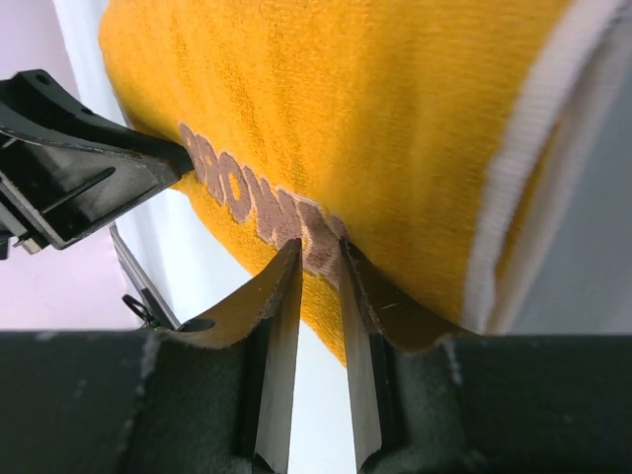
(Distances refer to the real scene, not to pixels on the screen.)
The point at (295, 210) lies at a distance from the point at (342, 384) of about 8.6 cm.
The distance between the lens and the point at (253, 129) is 15.9 cm.
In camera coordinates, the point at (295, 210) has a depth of 15.4 cm.
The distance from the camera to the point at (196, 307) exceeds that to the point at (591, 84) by 30.3 cm.
